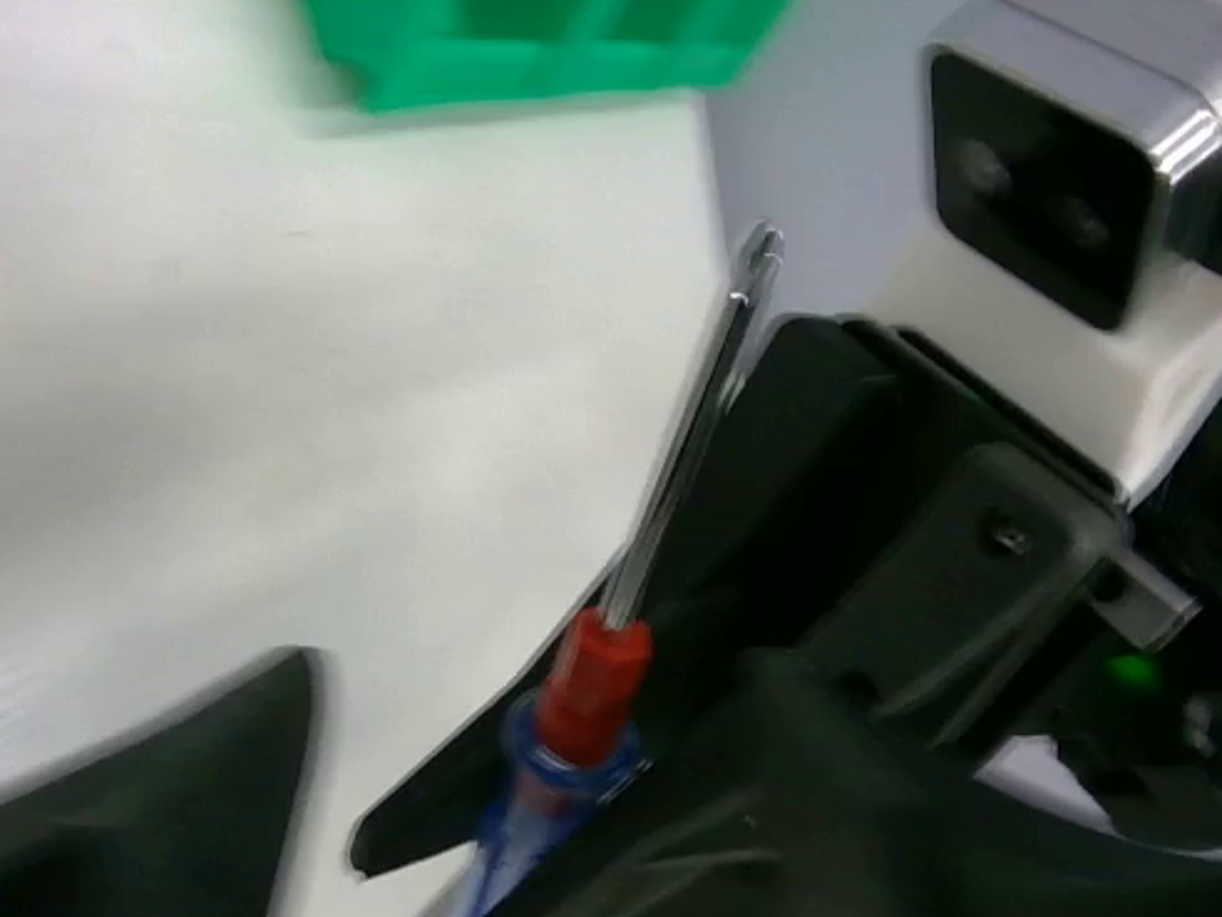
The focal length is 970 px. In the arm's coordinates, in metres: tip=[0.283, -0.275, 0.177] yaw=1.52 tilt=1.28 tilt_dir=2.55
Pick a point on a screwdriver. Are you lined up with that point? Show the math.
Screwdriver: pixel (579, 709)
Going straight down, the gripper lands at: (534, 667)
Error right in the picture ≈ 0.000 m
Error up in the picture ≈ -0.006 m
Picture right, in the arm's axes = (cos(yaw), sin(yaw)) = (cos(1.52), sin(1.52)) = (0.051, 0.999)
Picture up, in the arm's axes = (-sin(yaw), cos(yaw)) = (-0.999, 0.051)
Move = error right × picture right + error up × picture up = 0.000 × (0.051, 0.999) + (-0.006) × (-0.999, 0.051) = (0.006, 0.000) m
Target = tip + move = (0.283, -0.275) + (0.006, 0.000) = (0.289, -0.275) m
Length of the move = √(0.006² + 0.000²) = 0.006 m
Lined up (within 0.02 m)? 0.006 < 0.02, so yes
